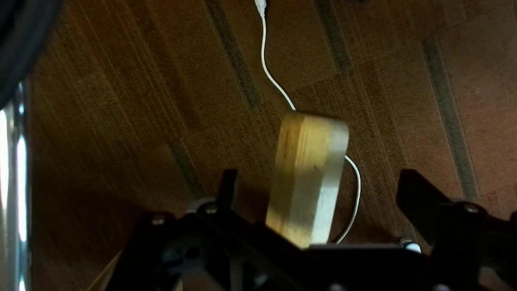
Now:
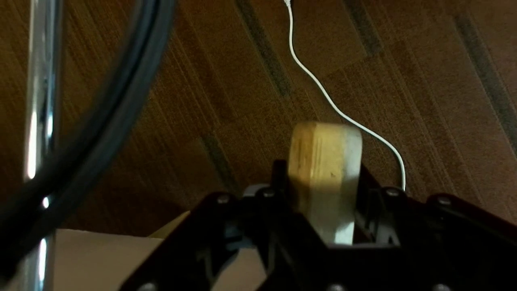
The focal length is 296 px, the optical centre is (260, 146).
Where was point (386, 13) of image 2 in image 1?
[359, 32]
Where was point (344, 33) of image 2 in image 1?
[317, 48]
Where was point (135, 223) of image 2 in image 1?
[101, 224]
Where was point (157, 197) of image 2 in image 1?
[122, 200]
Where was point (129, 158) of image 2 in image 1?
[92, 161]
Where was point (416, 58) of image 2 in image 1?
[383, 79]
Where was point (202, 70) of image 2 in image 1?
[169, 76]
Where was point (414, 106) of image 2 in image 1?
[375, 124]
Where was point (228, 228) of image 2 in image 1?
on the gripper
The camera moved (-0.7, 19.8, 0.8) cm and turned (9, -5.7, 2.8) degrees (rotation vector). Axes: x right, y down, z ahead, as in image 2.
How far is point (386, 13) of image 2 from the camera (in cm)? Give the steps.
Same point in image 1: (359, 32)
Lens distortion: small
With the camera's turn undone = (359, 32) rotated by (-9, 5.7, -2.8) degrees = (383, 74)
Parallax in y = 74 - 13 = 61 px
Pixels from centre = 74 - 146 = -72 px
Depth = (focal length * move down - pixels from centre * move ahead) / parallax = (296 * 19.8 - (-72) * 0.8) / 61 = (5860.8 - (-57.6)) / 61 = 5918.4 / 61 = 97.0 cm
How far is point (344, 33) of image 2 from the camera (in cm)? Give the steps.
Same point in image 1: (317, 48)
Lens distortion: small
With the camera's turn undone = (317, 48) rotated by (-9, 5.7, -2.8) degrees = (342, 93)
Parallax in y = 93 - 33 = 60 px
Pixels from centre = 93 - 146 = -53 px
Depth = (focal length * move down - pixels from centre * move ahead) / parallax = (296 * 19.8 - (-53) * 0.8) / 60 = (5860.8 - (-42.4)) / 60 = 5903.2 / 60 = 98.4 cm
